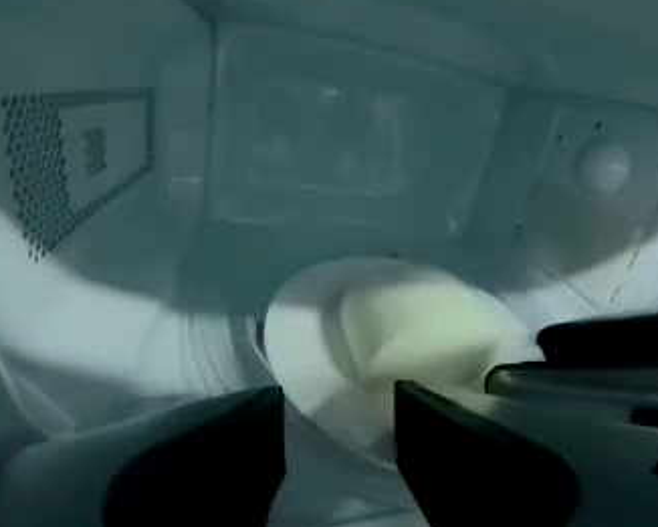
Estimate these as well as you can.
What is the depth value of the spot at pixel column 416, row 243? Use centimetres. Return JSON.
Answer: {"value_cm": 30.1}
Give the depth of the spot at pixel column 114, row 287 relative to the camera. Use centimetres. Return JSON.
Answer: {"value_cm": 12.6}
How far away from the viewer does the spot at pixel column 116, row 160 sit? Use centimetres. Return JSON.
Answer: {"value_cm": 13.6}
I'd like the distance from the camera to the spot at pixel column 182, row 368. Use centimetres. Return JSON.
Answer: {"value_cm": 13.3}
What is the distance between the camera and the spot at pixel column 142, row 352? Use centimetres. Return JSON.
Answer: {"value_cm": 12.5}
Let me know the depth of the spot at pixel column 116, row 176. Use centimetres. Return JSON.
Answer: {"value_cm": 13.9}
